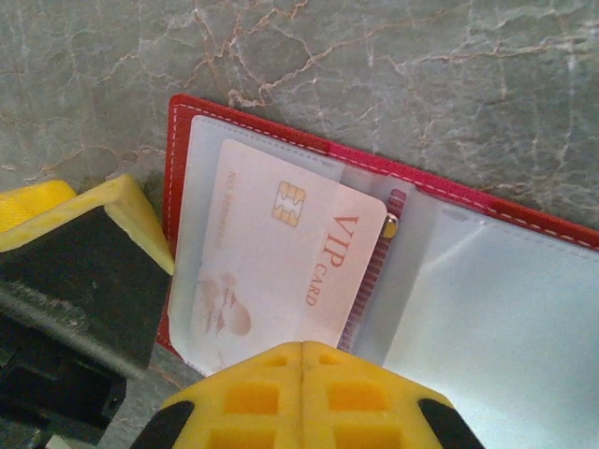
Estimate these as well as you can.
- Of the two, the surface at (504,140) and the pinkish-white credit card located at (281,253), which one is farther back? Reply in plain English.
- The pinkish-white credit card located at (281,253), it's more distant.
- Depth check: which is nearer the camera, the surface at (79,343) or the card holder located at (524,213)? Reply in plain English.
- the card holder located at (524,213)
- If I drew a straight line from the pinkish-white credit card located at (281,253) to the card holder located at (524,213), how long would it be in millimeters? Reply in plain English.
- Roughly 64 mm.
